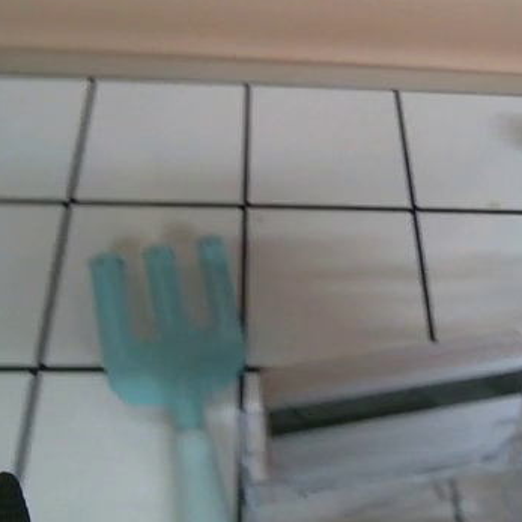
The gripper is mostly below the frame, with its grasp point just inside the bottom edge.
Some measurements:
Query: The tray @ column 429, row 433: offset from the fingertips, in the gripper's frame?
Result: The fingertips will meet the tray @ column 429, row 433 after a gripper-frame move of 3.8 cm right, 5.5 cm down and 8.2 cm forward.
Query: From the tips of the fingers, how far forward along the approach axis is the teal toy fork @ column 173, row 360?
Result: About 15.9 cm.
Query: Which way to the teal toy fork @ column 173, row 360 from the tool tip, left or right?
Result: Hmm, left.
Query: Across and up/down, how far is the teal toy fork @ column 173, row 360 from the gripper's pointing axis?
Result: Move the gripper 6.3 cm left and 7.9 cm down.
